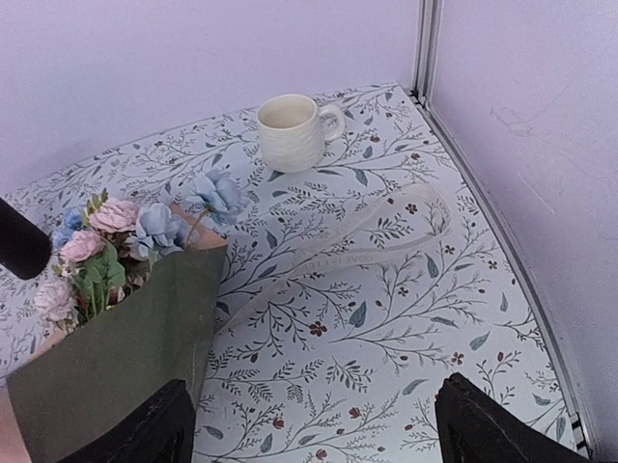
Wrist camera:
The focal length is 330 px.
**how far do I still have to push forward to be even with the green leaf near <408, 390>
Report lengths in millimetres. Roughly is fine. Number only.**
147

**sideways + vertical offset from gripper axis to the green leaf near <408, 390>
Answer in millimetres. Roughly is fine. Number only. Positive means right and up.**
[+104, -200]

